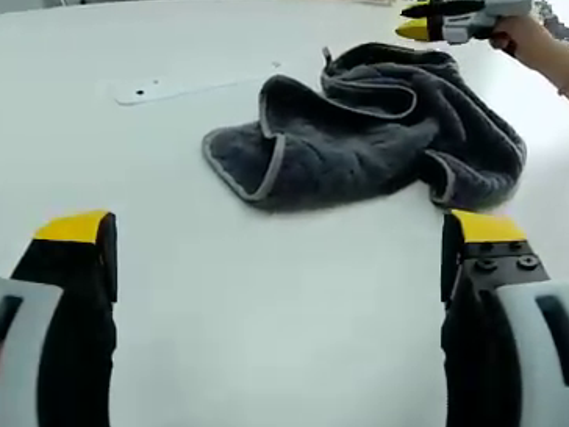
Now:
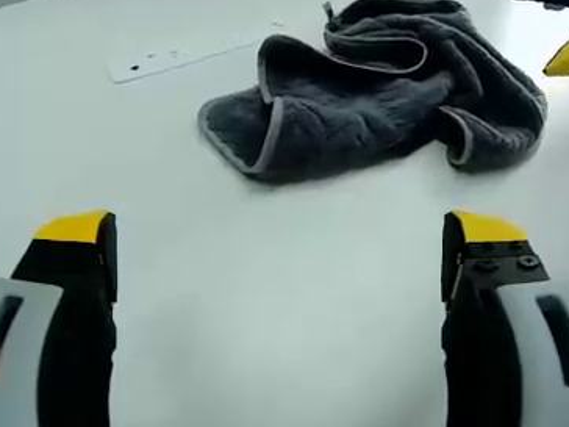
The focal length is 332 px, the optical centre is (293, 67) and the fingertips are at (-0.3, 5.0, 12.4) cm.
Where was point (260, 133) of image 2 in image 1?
[260, 165]
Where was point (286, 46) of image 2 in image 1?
[287, 86]
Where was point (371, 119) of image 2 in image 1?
[364, 158]
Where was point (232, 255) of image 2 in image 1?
[232, 273]
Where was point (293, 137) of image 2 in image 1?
[293, 170]
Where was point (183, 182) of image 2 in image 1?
[186, 204]
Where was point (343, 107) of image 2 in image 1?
[338, 146]
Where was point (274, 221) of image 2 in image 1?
[272, 246]
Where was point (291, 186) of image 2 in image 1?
[288, 215]
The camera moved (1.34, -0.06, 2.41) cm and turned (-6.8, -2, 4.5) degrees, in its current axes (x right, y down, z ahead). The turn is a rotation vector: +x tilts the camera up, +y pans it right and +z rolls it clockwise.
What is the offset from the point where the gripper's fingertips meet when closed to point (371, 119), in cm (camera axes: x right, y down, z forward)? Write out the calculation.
In image 1: (364, 158)
Lens distortion: small
Without the rotation = (364, 158) rotated by (6.8, 2, -4.5) degrees = (380, 111)
Parallax in x = 380 - 371 = 9 px, too small to triangulate
Depth by eye ≈ 24.2 cm
Right of the camera ≈ 5.8 cm
Down from the camera ≈ 3.9 cm
Offset = (right, down, depth) - fingertips = (5.8, 3.9, 24.2) - (-0.3, 5.0, 12.4) = (6.1, -1.1, 11.8) cm
Between the fingers? no
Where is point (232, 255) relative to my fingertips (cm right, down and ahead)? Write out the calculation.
In image 1: (232, 273)
Lens distortion: too large to triangulate
Depth by eye ≈ 16.5 cm
Right of the camera ≈ -3.5 cm
Down from the camera ≈ 10.7 cm
Offset = (right, down, depth) - fingertips = (-3.5, 10.7, 16.5) - (-0.3, 5.0, 12.4) = (-3.2, 5.7, 4.1) cm
Between the fingers? no
